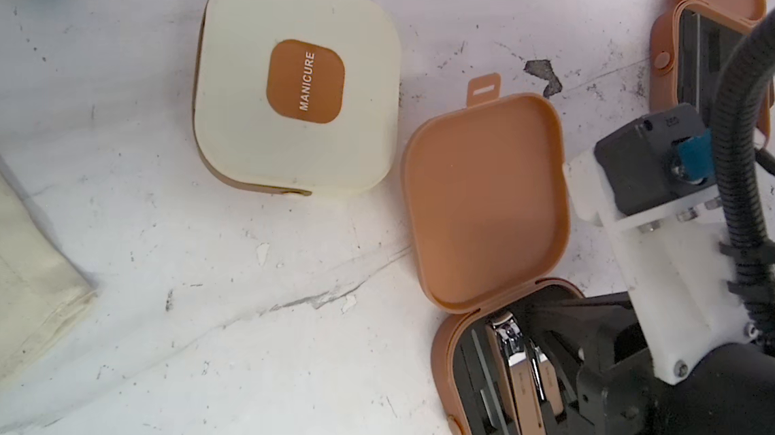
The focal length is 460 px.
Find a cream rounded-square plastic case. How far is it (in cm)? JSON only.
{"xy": [297, 72], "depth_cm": 24.3}
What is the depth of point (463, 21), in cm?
31.3
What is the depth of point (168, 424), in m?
0.227
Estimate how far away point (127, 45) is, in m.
0.244
